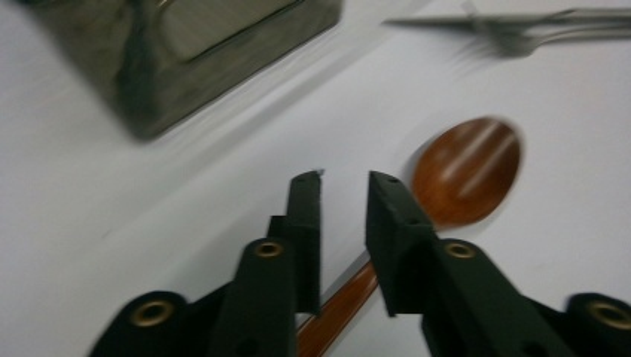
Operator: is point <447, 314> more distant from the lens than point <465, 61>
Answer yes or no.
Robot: No
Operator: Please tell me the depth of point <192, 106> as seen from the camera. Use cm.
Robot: 16.8cm
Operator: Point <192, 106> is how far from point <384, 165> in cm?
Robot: 10.4cm
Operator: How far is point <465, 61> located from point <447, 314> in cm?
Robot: 18.1cm
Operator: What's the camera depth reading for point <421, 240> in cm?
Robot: 7.4cm
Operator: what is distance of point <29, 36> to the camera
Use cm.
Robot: 19.6cm
